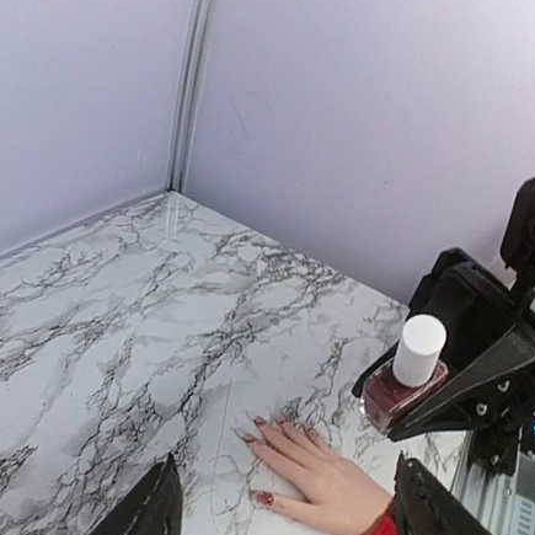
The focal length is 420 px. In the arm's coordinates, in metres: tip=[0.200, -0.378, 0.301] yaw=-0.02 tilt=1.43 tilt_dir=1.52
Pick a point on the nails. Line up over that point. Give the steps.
Nails: at (247, 435)
Spot straight below the gripper: below the image
Offset right in the image ≈ 0.025 m
Offset up in the image ≈ 0.196 m
Image right, in the arm's axes = (cos(yaw), sin(yaw)) = (cos(-0.02), sin(-0.02)) = (1.000, -0.020)
Image up, in the arm's axes = (-sin(yaw), cos(yaw)) = (0.020, 1.000)
Move = offset right * image right + offset up * image up = 0.025 * (1.000, -0.020) + 0.196 * (0.020, 1.000) = (0.029, 0.196) m
Target = tip + move = (0.200, -0.378) + (0.029, 0.196) = (0.229, -0.182) m
Distance to move = sqrt(0.029^2 + 0.196^2) = 0.198 m
Lined up to begin with (within 0.02 m)? 0.198 >= 0.02, so no
